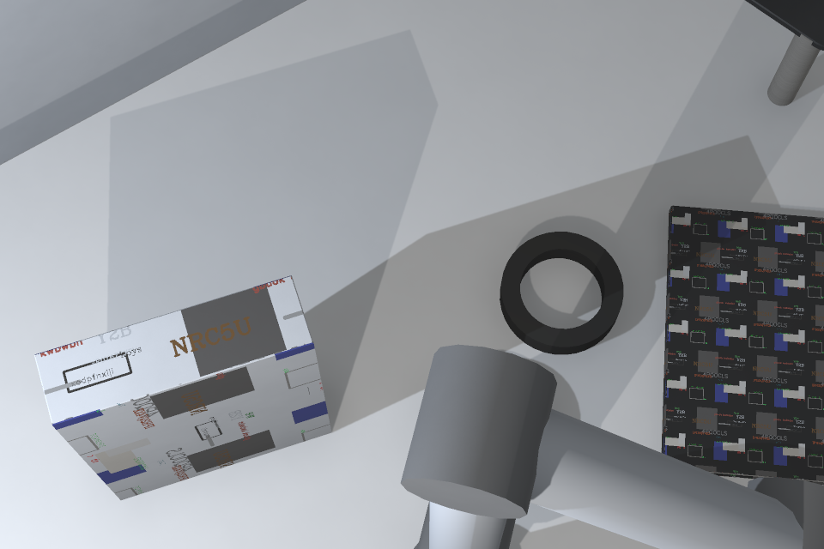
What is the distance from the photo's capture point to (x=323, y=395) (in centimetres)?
120.3

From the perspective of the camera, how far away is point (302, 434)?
1.293 metres

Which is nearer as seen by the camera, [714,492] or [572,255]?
[714,492]

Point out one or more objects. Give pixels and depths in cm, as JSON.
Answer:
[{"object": "box", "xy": [189, 389], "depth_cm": 107.6}]

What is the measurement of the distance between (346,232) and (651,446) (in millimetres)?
339

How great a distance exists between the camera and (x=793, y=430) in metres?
1.308

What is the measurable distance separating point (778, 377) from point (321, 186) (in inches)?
17.74

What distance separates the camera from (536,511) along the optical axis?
1.297 metres

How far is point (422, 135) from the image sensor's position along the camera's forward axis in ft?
4.656

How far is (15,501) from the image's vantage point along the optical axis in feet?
4.263

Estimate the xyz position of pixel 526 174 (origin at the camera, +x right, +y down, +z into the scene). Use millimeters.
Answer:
(108, -94, 1405)

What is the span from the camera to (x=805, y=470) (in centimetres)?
129.6

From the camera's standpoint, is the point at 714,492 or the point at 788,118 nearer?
the point at 714,492

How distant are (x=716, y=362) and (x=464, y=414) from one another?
2.064 ft

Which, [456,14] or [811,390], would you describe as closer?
[811,390]

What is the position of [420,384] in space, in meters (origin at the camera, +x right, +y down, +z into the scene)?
(0.007, 0.098, 1.336)

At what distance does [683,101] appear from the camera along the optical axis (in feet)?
4.696

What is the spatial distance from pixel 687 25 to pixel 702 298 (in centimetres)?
28.6
